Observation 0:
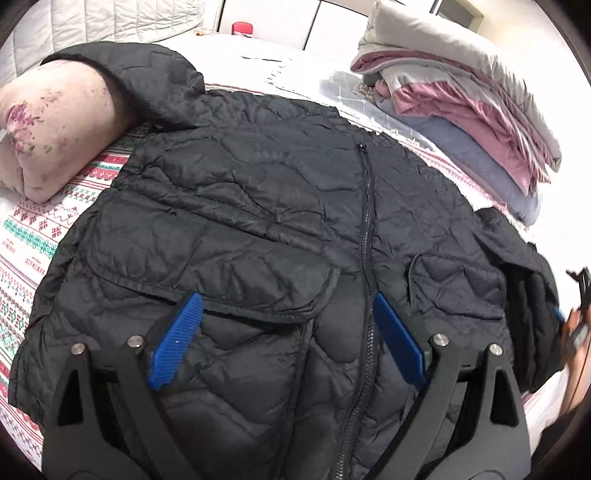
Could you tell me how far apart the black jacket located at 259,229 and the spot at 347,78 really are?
33.2 inches
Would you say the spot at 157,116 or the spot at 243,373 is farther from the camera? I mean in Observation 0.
the spot at 157,116
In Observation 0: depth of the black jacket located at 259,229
7.6 inches
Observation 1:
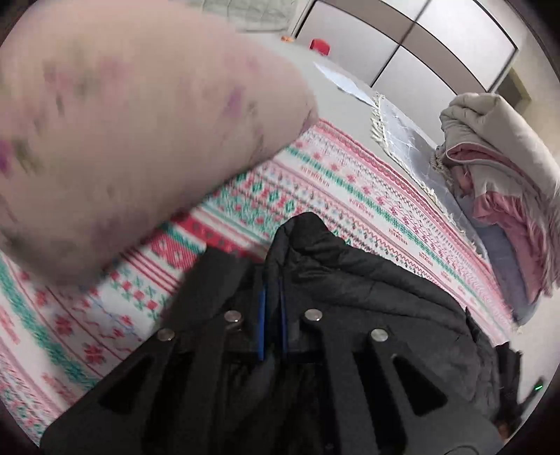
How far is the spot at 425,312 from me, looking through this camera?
6.2 inches
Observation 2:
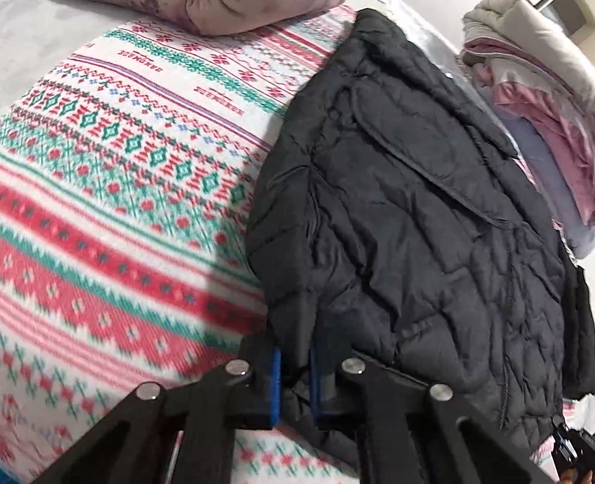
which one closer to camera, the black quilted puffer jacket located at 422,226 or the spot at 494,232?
the black quilted puffer jacket located at 422,226
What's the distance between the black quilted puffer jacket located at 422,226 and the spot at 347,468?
6.3 inches
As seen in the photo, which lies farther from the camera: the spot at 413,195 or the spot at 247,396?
the spot at 413,195
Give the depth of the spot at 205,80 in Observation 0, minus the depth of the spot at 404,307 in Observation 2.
10.7 inches
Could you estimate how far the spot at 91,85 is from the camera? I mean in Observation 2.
5.1 inches
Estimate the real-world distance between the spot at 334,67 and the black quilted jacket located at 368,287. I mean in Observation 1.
39.5 inches
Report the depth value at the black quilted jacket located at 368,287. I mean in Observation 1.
6.0 inches
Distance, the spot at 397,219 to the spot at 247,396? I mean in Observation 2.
5.7 inches
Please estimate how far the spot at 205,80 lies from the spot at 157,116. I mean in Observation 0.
12.1 inches
